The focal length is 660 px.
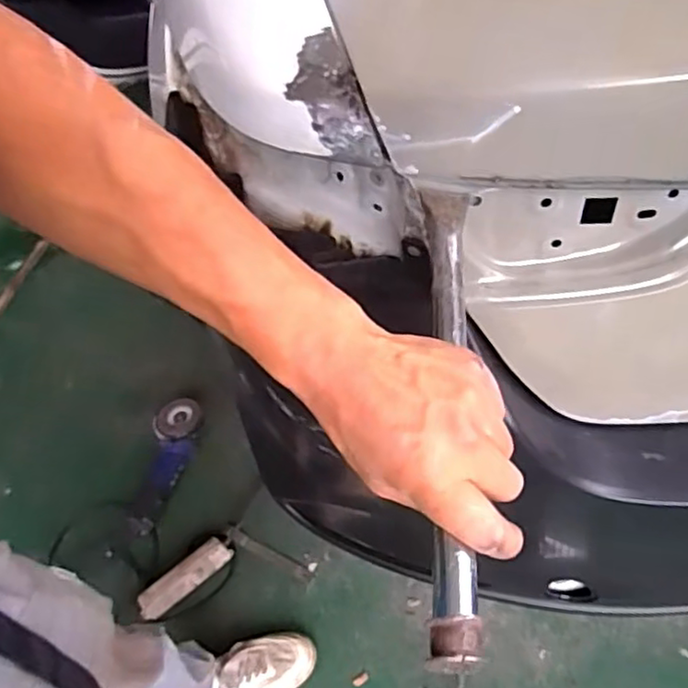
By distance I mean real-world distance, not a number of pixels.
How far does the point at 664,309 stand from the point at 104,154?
0.412 metres

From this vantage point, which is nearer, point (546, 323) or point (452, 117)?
point (452, 117)

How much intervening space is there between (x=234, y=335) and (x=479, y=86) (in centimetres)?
21.8

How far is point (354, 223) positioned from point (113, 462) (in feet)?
3.677

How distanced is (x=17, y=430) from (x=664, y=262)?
5.441 ft

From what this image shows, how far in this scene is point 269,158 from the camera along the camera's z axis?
69.7 cm

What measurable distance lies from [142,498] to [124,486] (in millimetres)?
77

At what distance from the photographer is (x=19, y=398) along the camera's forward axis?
1823 millimetres

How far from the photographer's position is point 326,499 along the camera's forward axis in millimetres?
796

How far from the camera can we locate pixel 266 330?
1.106ft

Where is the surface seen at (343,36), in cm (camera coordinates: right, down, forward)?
(0.1, -22.4, 47.9)

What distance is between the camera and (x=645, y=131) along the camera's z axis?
0.395 metres

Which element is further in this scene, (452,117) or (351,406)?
(452,117)

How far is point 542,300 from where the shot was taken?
0.518 meters

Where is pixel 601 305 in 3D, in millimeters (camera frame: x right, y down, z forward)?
(207, -31, 505)

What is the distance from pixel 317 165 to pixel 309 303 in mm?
360

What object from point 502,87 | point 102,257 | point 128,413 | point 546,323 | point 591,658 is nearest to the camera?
point 102,257

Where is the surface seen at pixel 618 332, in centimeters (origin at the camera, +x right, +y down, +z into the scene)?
(22.4, -1.0, 51.2)

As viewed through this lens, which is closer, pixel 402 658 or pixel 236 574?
pixel 402 658

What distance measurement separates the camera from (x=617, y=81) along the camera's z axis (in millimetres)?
372

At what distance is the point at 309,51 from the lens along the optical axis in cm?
47.9

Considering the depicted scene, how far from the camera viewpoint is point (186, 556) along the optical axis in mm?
1341

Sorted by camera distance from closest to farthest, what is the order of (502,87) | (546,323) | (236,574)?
(502,87) < (546,323) < (236,574)
